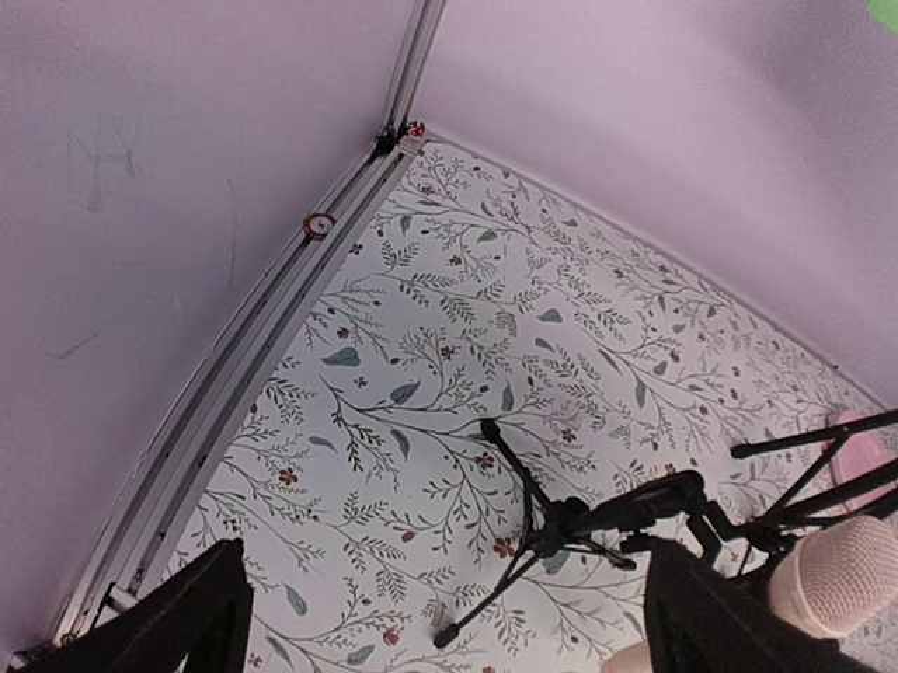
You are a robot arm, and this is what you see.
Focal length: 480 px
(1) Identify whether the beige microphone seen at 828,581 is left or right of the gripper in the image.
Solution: Right.
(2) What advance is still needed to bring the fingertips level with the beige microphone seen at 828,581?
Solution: About 0.4in.
